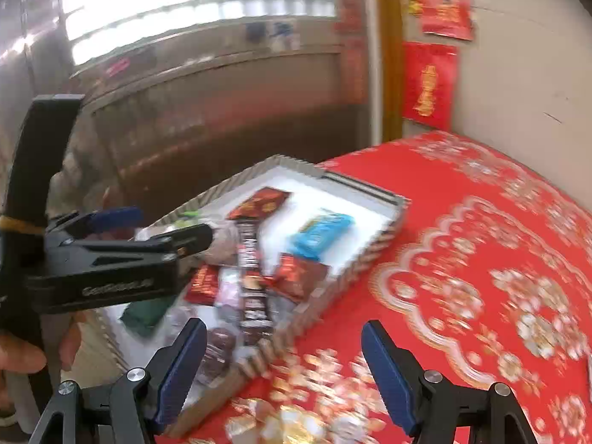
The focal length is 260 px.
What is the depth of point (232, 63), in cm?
42.5
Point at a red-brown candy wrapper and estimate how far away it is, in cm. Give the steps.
Location: (202, 291)
Endpoints: (198, 304), (213, 265)
Span in the image = √((213 − 198)² + (304 − 265)²) = 42 px
Actual span ≈ 4.3 cm
Distance from the camera = focal length × actual span ÷ span in the image = 260 × 4.3 ÷ 42 = 26.6 cm
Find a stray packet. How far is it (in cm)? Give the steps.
Location: (327, 226)
Endpoints: (307, 222), (331, 244)
Span in the image = √((331 − 307)² + (244 − 222)²) = 33 px
Actual span ≈ 3.4 cm
Distance from the camera = focal length × actual span ÷ span in the image = 260 × 3.4 ÷ 33 = 26.8 cm
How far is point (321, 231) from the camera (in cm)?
26.5
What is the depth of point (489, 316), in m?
0.19
